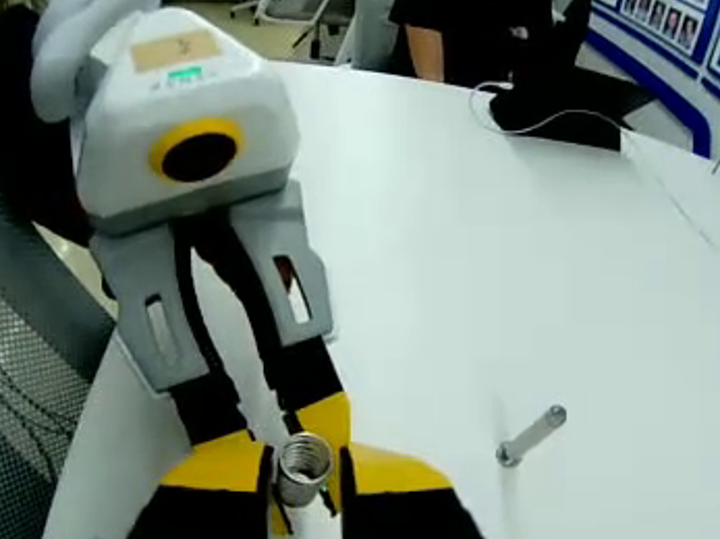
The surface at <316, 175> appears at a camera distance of 39.9 centimeters.
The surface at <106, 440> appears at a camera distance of 20.0 centimeters.
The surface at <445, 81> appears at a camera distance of 86.9 centimeters.
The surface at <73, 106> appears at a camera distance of 10.5 centimeters.
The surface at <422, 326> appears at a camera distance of 29.6 centimeters.
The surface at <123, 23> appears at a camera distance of 10.1 centimeters.
